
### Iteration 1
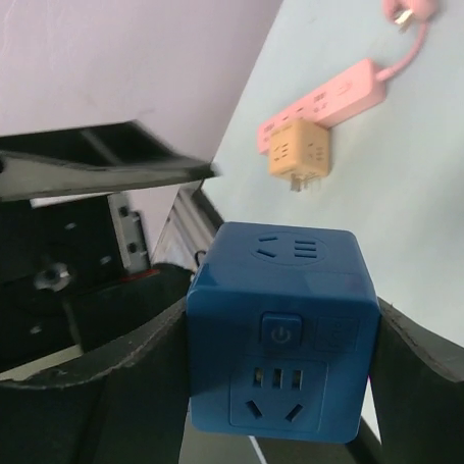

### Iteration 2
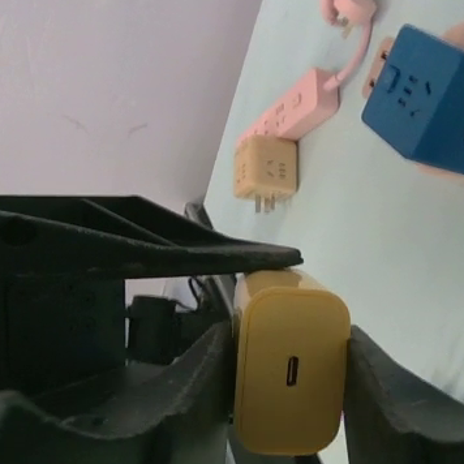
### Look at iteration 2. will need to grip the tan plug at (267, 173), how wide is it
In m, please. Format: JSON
{"value_m": 0.07}

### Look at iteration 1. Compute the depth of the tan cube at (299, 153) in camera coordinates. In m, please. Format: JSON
{"value_m": 0.45}

